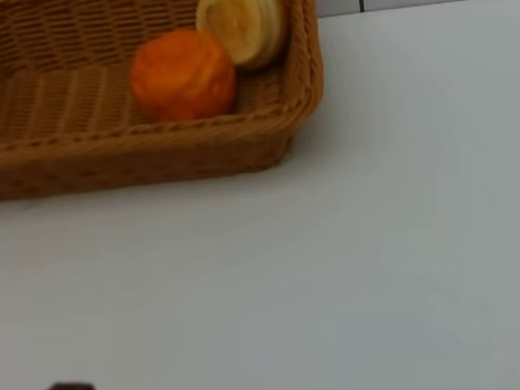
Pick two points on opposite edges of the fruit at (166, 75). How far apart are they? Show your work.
Actual size ~ 7.2 cm
Opposite edges: (130, 78), (234, 71)
Size in the image = sqrt((234 - 130)**2 + (78 - 71)**2) = 104 px
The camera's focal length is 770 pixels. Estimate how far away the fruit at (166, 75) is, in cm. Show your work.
Depth = focal length * actual size / size in the image = 770 * 7.2 / 104 = 53.3 cm
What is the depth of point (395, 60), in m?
0.632
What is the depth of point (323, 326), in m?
0.450
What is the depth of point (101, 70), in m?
0.631
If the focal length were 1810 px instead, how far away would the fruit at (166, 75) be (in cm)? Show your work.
Depth = focal length * actual size / size in the image = 1810 * 7.2 / 104 = 125.3 cm
